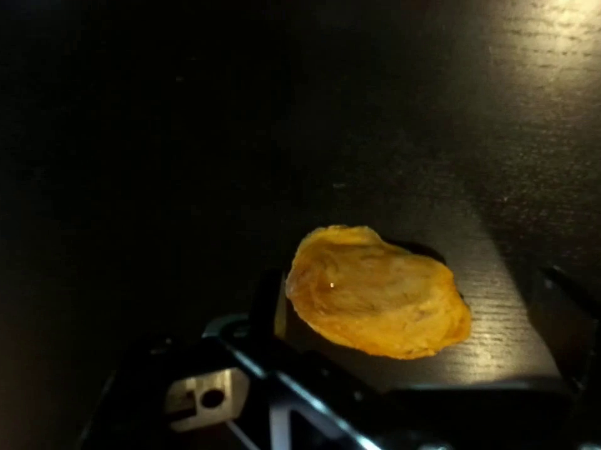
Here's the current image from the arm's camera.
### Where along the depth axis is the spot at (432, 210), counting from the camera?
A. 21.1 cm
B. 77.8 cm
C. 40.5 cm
A

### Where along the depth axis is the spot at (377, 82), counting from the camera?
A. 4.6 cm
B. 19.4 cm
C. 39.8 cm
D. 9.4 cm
B

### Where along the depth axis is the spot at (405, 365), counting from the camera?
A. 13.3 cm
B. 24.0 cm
B

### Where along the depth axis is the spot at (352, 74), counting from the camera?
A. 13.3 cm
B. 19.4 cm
B

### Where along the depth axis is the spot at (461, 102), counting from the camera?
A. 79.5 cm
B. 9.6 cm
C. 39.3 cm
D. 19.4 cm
D

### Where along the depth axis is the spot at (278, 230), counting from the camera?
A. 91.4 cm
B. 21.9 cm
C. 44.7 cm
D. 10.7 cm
B

